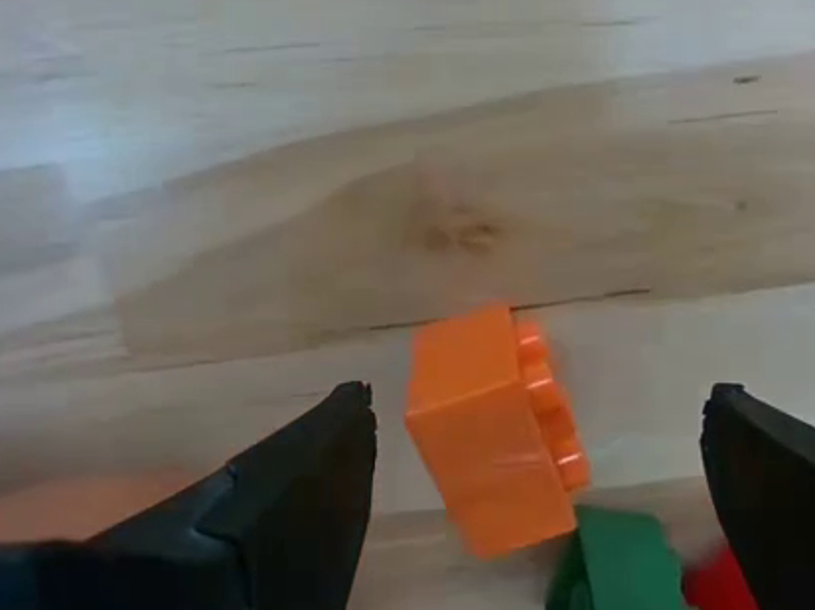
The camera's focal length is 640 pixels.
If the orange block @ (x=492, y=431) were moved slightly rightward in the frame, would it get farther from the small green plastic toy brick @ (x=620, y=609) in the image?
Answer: No.
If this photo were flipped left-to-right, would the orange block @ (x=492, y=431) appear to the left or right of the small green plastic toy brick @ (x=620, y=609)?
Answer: Right.
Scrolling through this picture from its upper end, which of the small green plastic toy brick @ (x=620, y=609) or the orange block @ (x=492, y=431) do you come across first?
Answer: The orange block.
